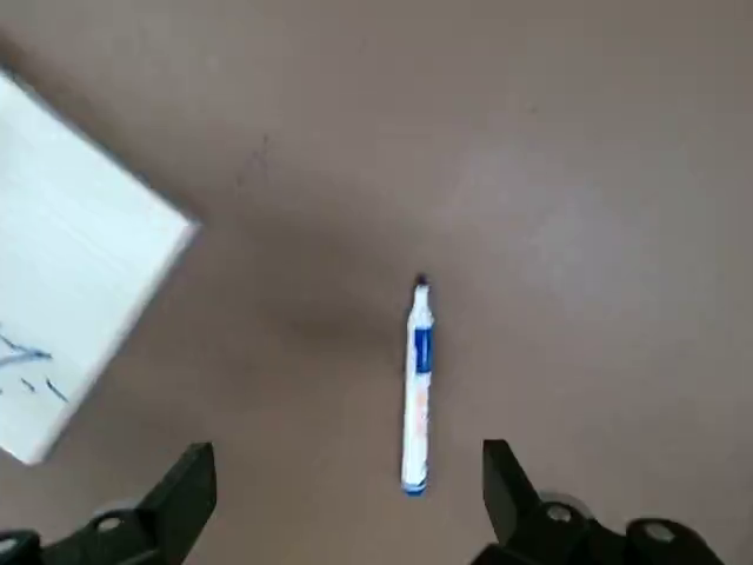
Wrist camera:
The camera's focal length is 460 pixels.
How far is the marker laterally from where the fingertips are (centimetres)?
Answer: right: 3.1 cm
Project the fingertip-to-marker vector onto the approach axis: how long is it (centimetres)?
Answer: 11.4 cm
